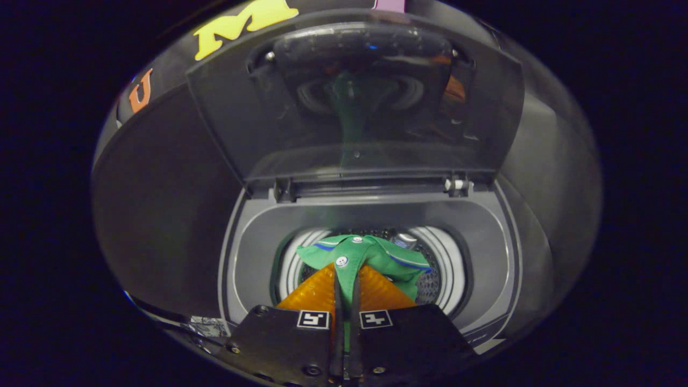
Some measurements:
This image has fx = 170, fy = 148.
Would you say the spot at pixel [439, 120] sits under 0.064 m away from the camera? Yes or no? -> no
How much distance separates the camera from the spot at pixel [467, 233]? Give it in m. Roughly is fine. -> roughly 0.19 m
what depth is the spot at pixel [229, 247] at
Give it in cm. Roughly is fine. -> roughly 18 cm
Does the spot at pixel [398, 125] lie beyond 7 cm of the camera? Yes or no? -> yes
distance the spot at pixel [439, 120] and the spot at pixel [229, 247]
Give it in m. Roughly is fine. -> roughly 0.31 m
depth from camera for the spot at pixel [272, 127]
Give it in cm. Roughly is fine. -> roughly 18 cm
